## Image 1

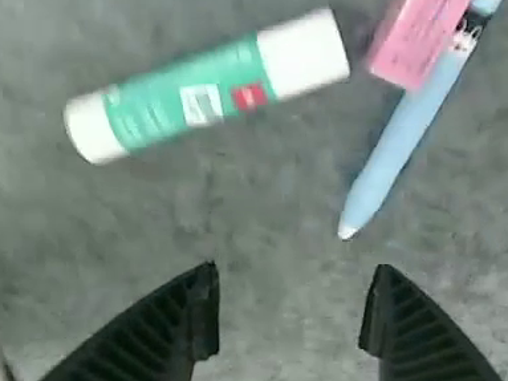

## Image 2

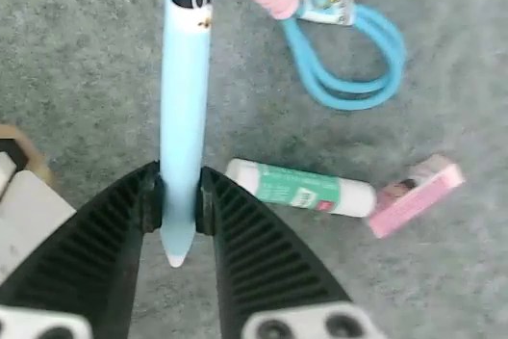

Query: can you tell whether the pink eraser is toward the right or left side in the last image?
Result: Right.
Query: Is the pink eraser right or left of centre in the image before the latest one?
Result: Right.
